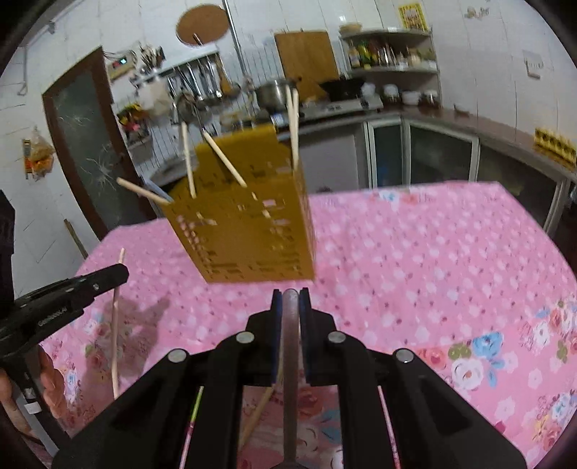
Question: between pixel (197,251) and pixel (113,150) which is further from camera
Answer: Pixel (113,150), I'd say.

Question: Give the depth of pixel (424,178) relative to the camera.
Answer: Approximately 118.5 cm.

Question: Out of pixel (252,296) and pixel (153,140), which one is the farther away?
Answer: Pixel (153,140) is the more distant one.

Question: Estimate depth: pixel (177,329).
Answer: Looks like 23.2 cm.

